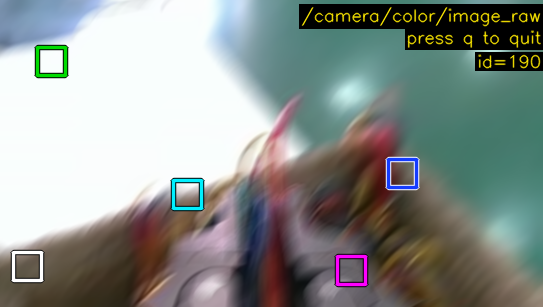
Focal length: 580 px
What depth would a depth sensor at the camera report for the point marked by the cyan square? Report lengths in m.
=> About 0.364 m.
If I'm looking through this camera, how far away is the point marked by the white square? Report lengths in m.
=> About 0.334 m.
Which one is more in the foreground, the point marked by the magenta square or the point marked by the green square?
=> The point marked by the magenta square.
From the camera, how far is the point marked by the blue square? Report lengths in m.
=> About 0.398 m.
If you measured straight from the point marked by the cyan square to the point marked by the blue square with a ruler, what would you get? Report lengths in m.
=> About 0.145 m.
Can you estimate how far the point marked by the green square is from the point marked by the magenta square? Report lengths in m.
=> About 0.832 m.
